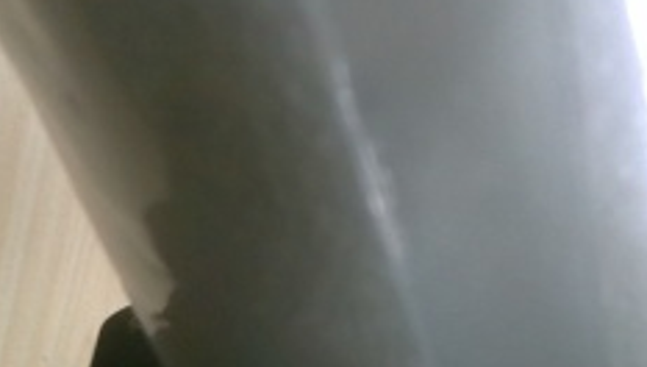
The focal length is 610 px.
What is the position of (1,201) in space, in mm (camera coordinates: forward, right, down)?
(188, -92, 5)

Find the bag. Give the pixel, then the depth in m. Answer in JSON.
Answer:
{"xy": [412, 154], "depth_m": 0.050}

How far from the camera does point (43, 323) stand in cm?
21.2

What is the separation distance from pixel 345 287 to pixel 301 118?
1.5 cm

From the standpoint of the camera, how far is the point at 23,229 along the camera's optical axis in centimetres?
19.7

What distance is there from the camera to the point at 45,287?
8.25 inches

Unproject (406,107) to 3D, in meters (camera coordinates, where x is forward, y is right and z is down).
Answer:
(0.049, 0.007, -0.006)

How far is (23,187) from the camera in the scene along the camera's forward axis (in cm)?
19.3

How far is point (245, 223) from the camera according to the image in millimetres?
52

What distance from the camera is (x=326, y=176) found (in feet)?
0.163

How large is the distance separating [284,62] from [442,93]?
13mm

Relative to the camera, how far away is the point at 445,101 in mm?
49

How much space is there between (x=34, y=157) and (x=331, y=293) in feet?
0.548

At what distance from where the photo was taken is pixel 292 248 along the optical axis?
0.052 meters
